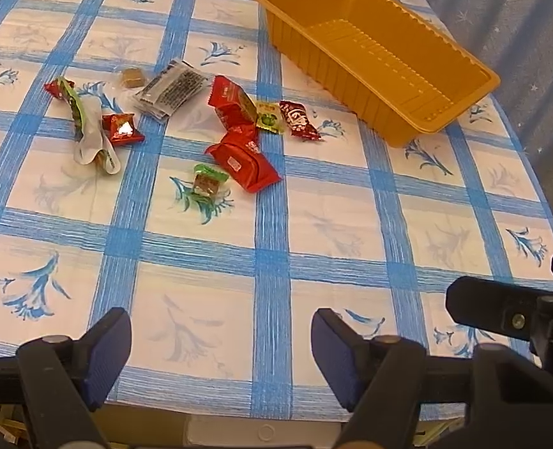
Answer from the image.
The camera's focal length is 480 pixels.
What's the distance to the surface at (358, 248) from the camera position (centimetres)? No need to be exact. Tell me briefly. In camera coordinates, the surface at (358, 248) has a depth of 41 centimetres.
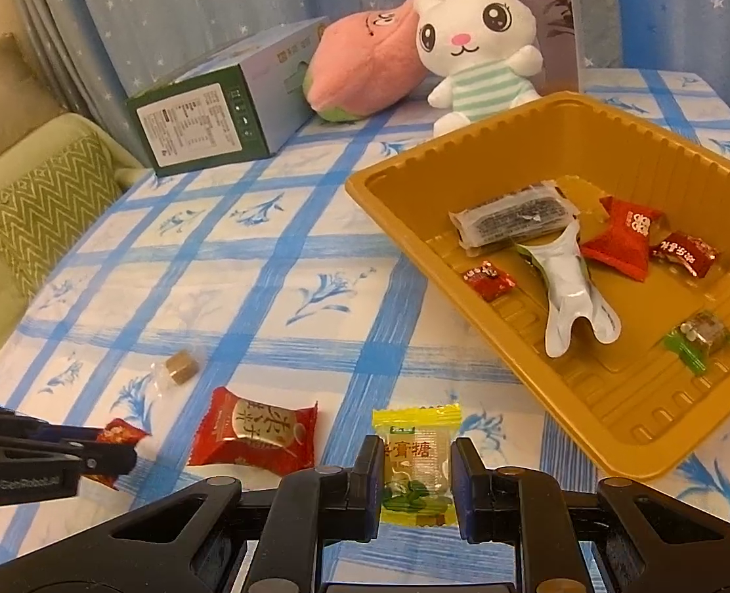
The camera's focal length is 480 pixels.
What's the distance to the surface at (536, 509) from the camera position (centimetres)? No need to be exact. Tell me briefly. In camera coordinates, the surface at (536, 509) has a depth of 7 centimetres.
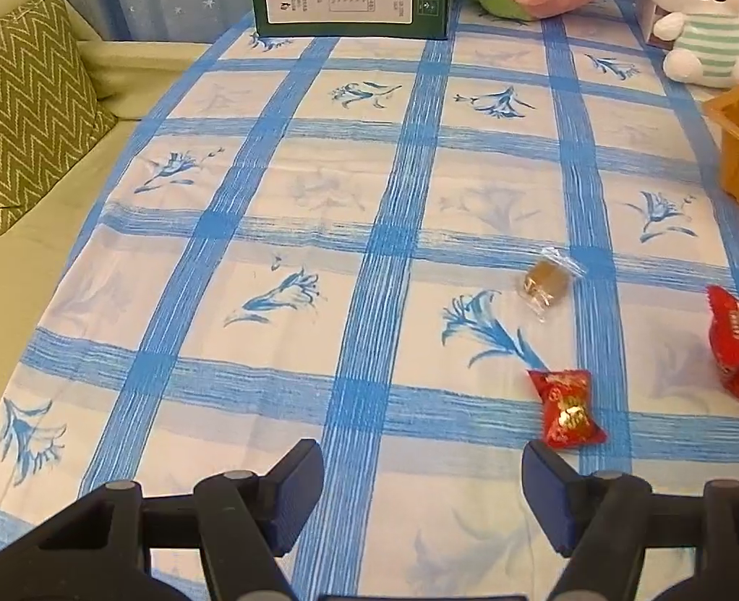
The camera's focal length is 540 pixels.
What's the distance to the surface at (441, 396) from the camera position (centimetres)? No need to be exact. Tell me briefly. In camera coordinates, the surface at (441, 396) has a depth of 26 centimetres.
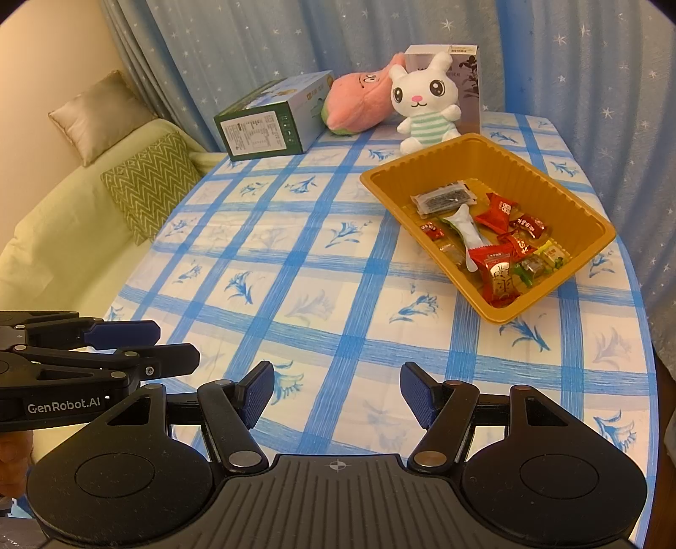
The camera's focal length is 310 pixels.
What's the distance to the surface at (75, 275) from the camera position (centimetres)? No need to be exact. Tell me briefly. In camera coordinates, the surface at (75, 275) has a depth of 102 centimetres.
